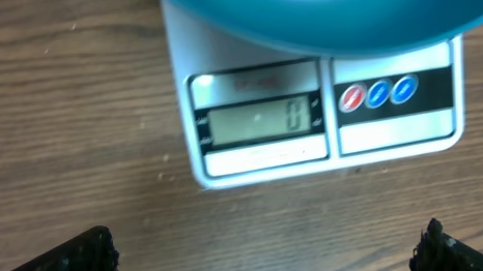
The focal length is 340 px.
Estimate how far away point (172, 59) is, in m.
0.169
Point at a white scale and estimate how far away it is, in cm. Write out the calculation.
Pixel: (290, 115)
Endpoints: (178, 96), (463, 87)
Apparent span = √((463 - 178)² + (96 - 87)²) = 285 px
Physical span ≈ 15.4 cm
Distance = focal length × physical span / apparent span = 340 × 15.4 / 285 = 18.4 cm
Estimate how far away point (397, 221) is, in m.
0.206
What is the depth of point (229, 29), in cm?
9.1
